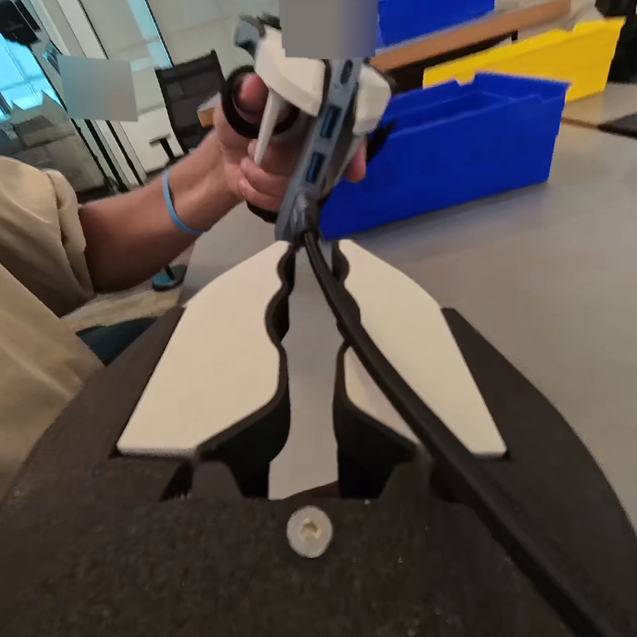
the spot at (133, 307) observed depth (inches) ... 79.2
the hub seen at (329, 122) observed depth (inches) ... 5.5
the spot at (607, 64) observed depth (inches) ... 22.2
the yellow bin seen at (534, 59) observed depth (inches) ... 21.3
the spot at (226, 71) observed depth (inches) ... 166.2
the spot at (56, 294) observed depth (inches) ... 15.0
